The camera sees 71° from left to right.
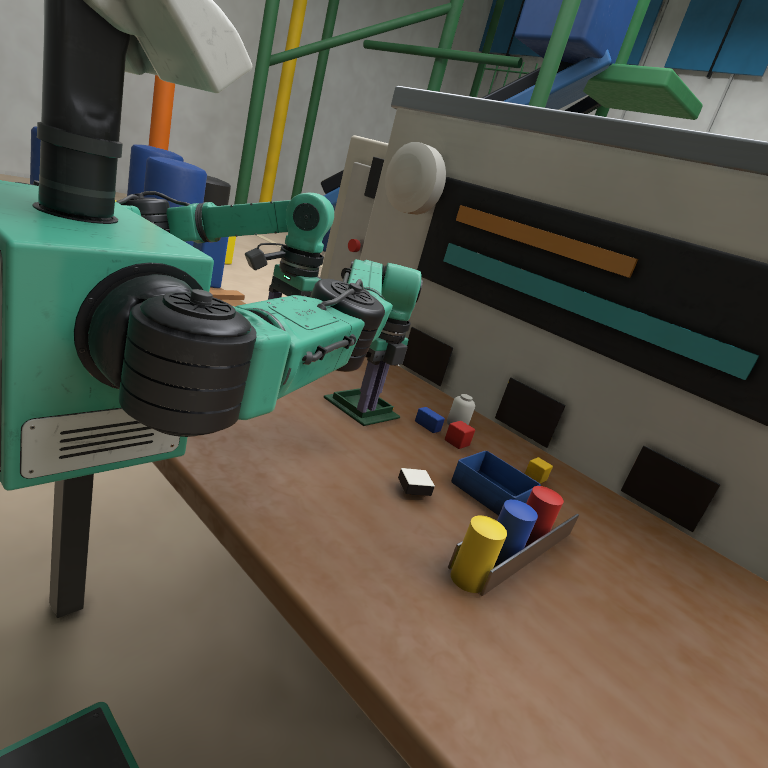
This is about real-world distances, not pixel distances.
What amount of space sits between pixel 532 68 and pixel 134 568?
1273.6 centimetres

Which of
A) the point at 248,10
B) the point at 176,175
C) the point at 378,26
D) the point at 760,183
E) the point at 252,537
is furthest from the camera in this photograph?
the point at 248,10

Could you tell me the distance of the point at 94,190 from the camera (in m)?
0.475

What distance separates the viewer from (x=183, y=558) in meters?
1.811

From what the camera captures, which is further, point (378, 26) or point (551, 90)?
point (378, 26)

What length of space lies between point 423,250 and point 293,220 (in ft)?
2.508

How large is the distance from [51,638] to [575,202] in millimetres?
1731

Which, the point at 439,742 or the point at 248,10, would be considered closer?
the point at 439,742

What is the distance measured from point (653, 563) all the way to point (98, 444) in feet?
2.978

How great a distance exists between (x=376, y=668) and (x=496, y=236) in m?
1.071

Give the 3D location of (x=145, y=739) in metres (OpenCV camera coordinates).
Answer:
(-0.563, 0.839, 1.267)

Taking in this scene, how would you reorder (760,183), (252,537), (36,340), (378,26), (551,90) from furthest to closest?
(378,26) → (551,90) → (760,183) → (252,537) → (36,340)

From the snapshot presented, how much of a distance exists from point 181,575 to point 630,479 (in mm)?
1387

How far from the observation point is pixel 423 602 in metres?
0.712

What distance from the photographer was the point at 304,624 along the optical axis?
2.139 feet

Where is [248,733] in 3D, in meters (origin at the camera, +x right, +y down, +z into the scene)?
(-0.339, 0.873, 1.342)

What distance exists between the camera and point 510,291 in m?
1.350

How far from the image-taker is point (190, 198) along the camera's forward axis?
5.230m

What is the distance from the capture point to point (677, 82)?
6.028m

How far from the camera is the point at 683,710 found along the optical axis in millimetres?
660

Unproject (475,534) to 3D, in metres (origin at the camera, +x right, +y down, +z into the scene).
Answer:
(0.124, 0.204, 0.729)

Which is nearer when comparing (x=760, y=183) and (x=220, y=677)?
(x=760, y=183)

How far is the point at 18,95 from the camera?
6.860 m
